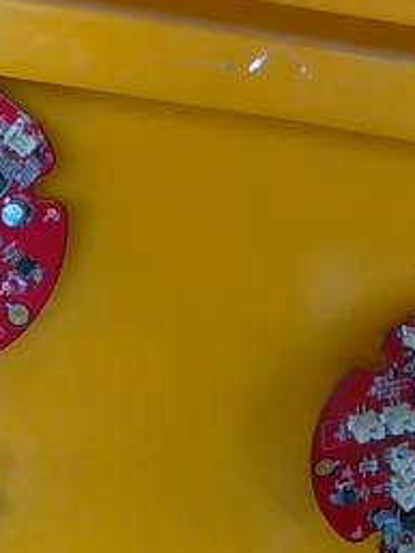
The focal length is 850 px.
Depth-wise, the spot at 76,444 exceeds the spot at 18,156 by 5.3 cm.
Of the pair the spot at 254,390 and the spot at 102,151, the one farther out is the spot at 254,390.
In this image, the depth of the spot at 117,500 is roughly 28.3 cm.
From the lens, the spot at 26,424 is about 26.6 cm away.
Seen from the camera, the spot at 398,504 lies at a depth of 27.9 cm.
